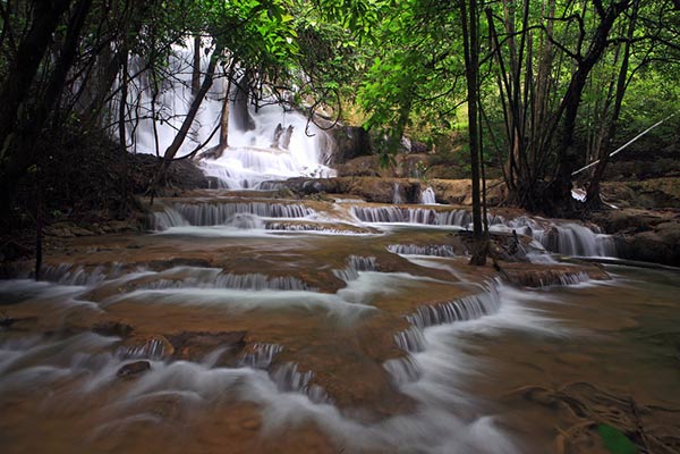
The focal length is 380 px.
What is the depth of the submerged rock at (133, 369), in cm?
241.8
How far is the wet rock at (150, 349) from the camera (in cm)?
260.4
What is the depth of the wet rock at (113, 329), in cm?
287.9
